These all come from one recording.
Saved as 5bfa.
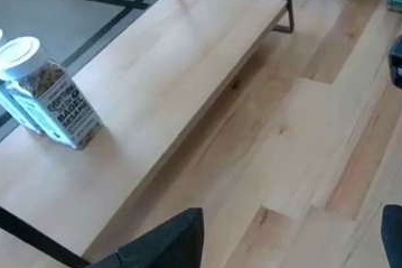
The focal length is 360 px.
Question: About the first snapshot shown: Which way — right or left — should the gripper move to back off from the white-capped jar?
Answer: right

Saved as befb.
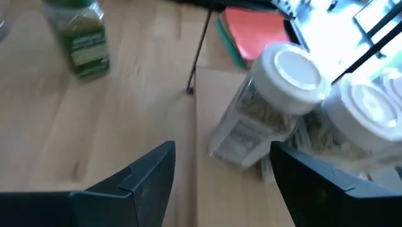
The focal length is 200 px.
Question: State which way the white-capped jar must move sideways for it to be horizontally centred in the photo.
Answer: left

